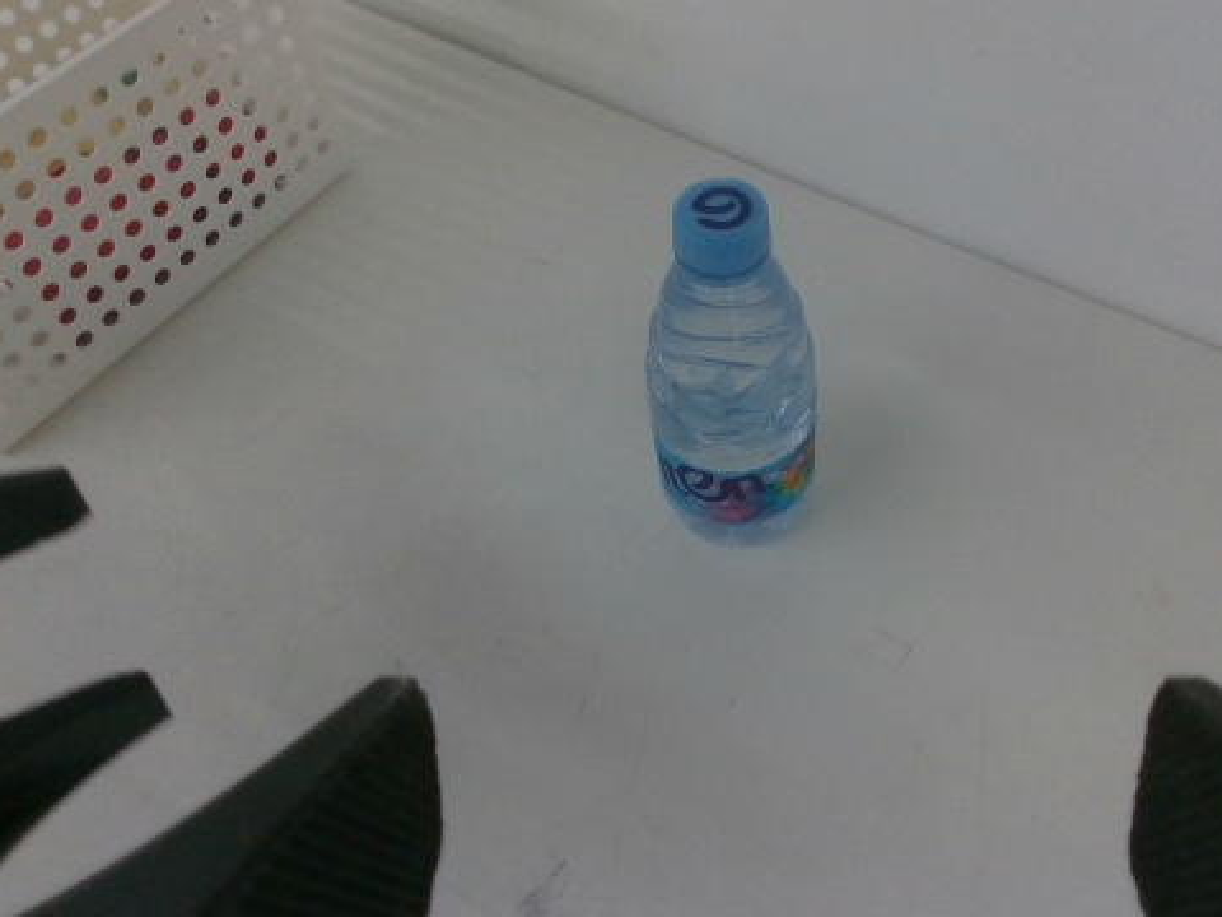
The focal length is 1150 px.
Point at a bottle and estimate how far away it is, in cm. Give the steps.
Pixel: (731, 370)
Endpoints: (647, 357), (815, 357)
Apparent size = 815 - 647 = 168 px
Physical size ≈ 6.0 cm
Depth = focal length * physical size / apparent size = 1150 * 6.0 / 168 = 41.1 cm
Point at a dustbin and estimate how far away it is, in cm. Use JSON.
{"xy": [118, 179], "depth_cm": 49.3}
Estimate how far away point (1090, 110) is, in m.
0.482
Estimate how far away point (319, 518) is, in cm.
49.3
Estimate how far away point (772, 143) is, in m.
0.602
